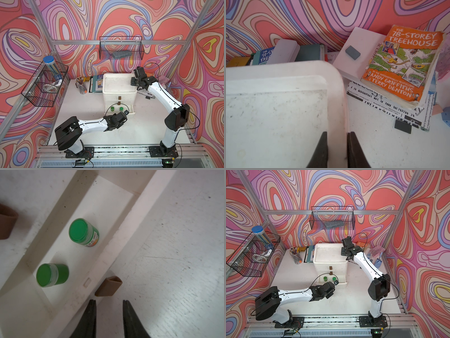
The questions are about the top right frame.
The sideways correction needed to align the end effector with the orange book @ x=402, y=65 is 15 cm right.
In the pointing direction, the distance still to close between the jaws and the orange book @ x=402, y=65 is 17 cm.
